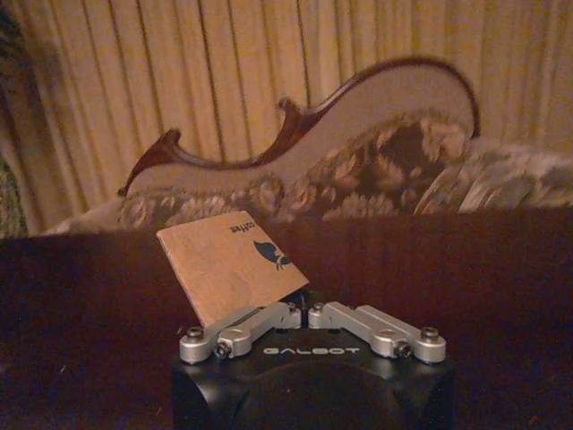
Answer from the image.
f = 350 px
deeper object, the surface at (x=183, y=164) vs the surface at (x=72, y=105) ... the surface at (x=72, y=105)
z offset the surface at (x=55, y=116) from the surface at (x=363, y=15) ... 0.38 m
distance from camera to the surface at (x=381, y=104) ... 1.44 m
